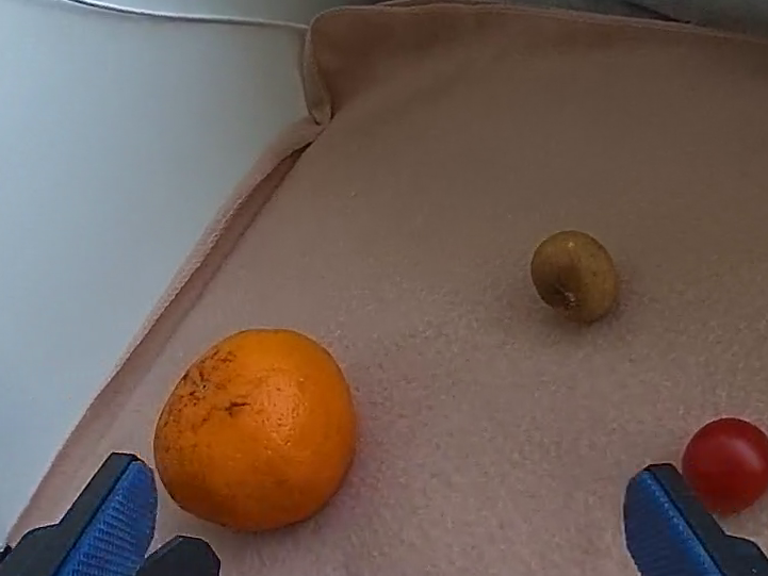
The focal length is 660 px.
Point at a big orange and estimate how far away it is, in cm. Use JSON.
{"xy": [258, 426], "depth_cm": 19.4}
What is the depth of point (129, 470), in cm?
10.2
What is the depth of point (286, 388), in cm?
20.1
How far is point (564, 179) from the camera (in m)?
0.243
